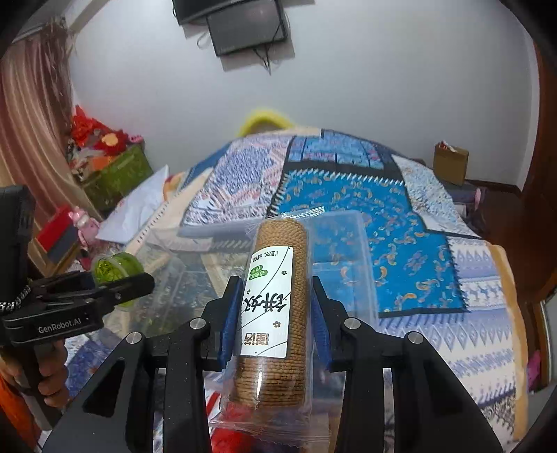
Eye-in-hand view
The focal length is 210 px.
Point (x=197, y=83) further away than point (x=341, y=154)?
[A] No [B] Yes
[B] Yes
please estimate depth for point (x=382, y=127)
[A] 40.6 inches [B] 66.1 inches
[A] 40.6 inches
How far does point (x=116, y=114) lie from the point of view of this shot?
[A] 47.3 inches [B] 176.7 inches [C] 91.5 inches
[A] 47.3 inches
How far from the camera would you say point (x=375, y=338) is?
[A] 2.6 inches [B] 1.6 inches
[A] 2.6 inches
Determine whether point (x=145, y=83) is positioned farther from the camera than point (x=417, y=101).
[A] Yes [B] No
[A] Yes
